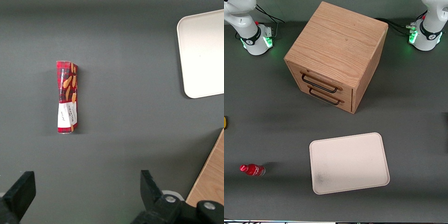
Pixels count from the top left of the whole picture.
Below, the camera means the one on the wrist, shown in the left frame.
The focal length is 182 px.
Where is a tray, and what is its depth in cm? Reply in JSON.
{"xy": [215, 51], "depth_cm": 59.5}
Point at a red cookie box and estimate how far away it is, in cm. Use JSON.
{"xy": [66, 97], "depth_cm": 54.6}
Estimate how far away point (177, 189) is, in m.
0.66
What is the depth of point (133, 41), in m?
0.60
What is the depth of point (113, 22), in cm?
59.5
